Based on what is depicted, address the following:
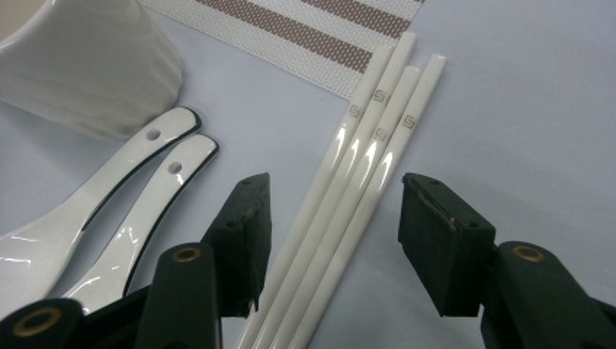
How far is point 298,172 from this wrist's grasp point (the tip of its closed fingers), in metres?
0.030

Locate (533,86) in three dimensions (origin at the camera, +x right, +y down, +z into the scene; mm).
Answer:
(95, -37, 132)

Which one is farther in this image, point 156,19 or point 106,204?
point 156,19

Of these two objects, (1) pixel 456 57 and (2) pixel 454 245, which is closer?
(2) pixel 454 245

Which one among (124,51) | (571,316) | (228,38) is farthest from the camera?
(228,38)

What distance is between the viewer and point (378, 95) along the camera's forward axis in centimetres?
13.4

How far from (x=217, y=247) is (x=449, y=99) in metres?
0.116

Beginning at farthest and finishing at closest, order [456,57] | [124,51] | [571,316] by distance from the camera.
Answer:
[456,57]
[124,51]
[571,316]

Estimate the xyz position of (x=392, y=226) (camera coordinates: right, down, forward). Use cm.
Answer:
(3.4, 2.1, 12.7)

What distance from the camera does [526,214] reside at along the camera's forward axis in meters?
0.121

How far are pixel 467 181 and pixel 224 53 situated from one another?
0.128 metres

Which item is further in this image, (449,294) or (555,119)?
(555,119)

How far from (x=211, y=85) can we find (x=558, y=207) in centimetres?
15.8

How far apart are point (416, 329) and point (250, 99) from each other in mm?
120

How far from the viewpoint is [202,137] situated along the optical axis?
0.469ft

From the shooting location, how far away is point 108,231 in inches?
5.56

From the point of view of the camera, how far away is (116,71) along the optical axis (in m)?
0.118

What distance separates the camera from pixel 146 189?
5.18 inches

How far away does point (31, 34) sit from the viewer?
8.9cm

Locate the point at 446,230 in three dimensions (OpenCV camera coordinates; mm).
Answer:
(31, 12, 69)

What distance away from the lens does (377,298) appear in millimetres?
121

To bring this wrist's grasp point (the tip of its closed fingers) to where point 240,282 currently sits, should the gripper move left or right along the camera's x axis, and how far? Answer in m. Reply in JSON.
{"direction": "left", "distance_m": 0.024}

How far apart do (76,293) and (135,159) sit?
5.8 cm

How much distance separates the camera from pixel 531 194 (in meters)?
0.122

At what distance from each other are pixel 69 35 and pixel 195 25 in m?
0.079

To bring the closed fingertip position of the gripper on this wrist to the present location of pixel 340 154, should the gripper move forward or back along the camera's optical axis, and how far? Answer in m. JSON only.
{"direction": "forward", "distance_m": 0.020}

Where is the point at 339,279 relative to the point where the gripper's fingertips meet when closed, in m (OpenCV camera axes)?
(0.003, 0.034, 0.010)
